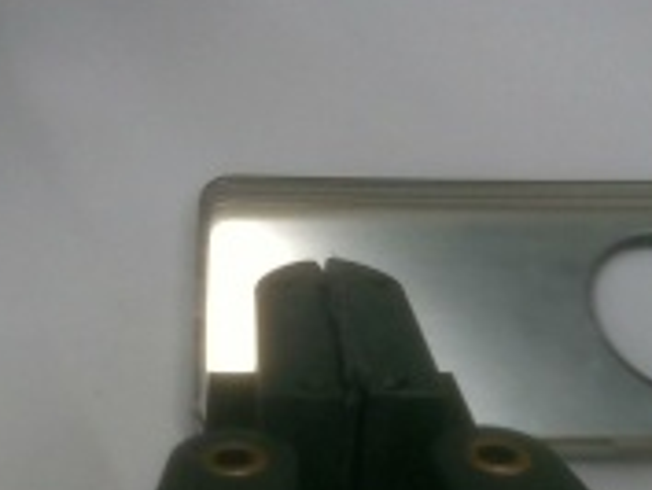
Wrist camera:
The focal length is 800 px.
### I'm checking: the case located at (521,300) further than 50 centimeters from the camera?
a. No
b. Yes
a

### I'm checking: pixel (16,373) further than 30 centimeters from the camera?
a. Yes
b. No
b

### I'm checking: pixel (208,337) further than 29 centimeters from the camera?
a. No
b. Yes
a

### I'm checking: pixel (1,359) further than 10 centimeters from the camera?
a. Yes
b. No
a

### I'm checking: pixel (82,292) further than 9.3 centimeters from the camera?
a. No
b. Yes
b

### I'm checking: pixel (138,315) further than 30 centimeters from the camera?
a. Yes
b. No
b

